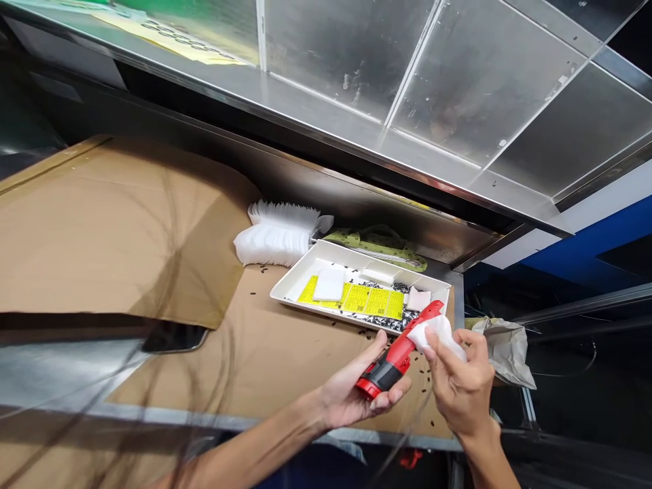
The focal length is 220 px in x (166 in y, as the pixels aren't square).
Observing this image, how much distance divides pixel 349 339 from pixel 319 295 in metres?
0.147

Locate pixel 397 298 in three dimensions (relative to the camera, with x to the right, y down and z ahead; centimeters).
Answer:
(18.2, 19.3, 56.7)

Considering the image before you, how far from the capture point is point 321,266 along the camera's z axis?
626 millimetres

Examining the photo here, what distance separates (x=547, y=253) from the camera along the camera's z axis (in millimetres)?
495

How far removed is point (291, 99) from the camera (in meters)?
0.436

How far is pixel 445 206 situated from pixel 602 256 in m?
0.557

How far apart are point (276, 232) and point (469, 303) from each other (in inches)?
53.25

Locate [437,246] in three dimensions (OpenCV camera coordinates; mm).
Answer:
(351, 12, 662)

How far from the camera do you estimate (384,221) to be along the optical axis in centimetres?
66.7

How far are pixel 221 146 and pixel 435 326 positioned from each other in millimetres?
686

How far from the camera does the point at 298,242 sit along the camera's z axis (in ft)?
1.889

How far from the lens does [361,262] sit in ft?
2.091

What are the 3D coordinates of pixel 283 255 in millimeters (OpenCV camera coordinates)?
(-85, 33, 573)

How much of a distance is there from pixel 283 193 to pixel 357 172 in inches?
8.41

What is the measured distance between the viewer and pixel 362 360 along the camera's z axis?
0.816 feet

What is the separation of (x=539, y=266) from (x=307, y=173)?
0.824 meters

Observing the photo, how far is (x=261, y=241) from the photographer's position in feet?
1.845

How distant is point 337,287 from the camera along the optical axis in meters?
0.574
